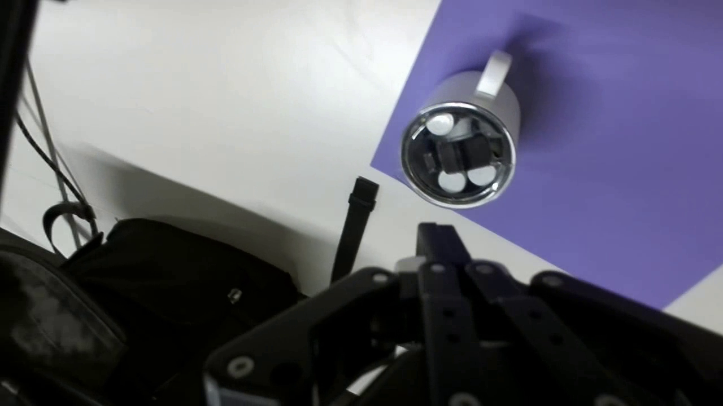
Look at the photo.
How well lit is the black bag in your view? Poorly lit, with little detail visible.
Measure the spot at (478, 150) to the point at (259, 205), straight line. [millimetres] approx. 329 millimetres
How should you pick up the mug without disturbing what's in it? Grip it gently by the handle or sides and keep it upright.
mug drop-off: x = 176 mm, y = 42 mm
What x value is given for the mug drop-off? The x value for the mug drop-off is 176 mm.
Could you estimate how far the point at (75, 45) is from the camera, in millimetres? approx. 516 millimetres
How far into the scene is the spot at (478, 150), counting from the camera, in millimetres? approx. 301 millimetres
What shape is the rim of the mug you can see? The mug's rim is round.
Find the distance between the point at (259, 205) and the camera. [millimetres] approx. 543 millimetres
